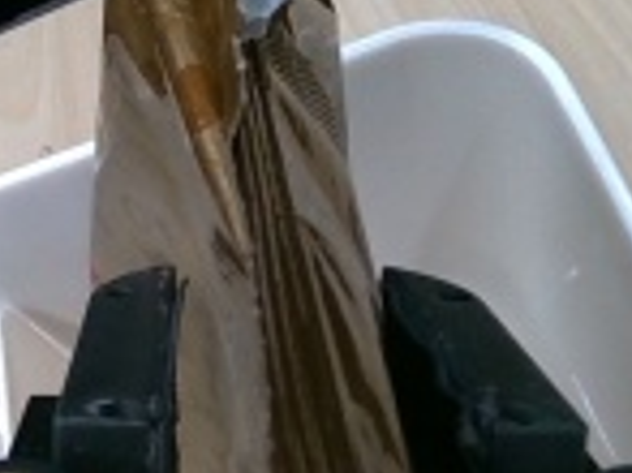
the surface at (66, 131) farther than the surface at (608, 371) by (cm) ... 12.4
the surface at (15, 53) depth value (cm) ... 34.3
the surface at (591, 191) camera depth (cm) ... 17.0
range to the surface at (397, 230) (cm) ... 22.9
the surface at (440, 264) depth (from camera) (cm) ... 23.9
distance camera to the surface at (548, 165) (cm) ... 18.6
